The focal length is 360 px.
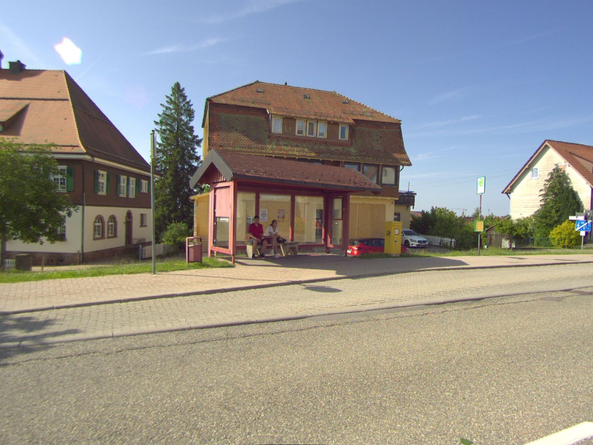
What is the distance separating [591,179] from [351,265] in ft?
130

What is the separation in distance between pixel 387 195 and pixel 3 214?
83.0ft

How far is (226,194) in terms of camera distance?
1067cm

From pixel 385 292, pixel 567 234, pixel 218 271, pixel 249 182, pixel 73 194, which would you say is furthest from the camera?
pixel 567 234

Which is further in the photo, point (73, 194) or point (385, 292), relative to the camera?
point (73, 194)

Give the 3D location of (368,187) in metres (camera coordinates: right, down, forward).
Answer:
(2.45, -1.15, 12.45)

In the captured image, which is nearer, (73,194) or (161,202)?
(73,194)

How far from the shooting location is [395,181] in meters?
29.2

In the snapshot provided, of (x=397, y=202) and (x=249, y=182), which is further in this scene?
(x=397, y=202)

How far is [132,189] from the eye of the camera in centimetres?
3626

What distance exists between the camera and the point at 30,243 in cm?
2754

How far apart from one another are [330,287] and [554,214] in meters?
40.8

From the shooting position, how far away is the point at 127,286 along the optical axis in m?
7.20

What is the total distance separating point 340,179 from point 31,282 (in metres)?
8.73

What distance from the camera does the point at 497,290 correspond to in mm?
8517

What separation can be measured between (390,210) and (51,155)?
24211mm

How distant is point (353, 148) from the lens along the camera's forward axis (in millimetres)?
28304

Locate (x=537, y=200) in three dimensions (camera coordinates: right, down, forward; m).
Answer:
(28.03, -2.46, 42.98)

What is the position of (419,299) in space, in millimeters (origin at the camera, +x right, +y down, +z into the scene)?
(2483, 1483, 7384)

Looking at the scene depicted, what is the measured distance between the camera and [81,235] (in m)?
27.8

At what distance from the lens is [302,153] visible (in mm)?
26508

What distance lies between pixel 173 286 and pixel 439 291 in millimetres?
5742

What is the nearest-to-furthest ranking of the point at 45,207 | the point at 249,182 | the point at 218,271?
the point at 218,271
the point at 249,182
the point at 45,207
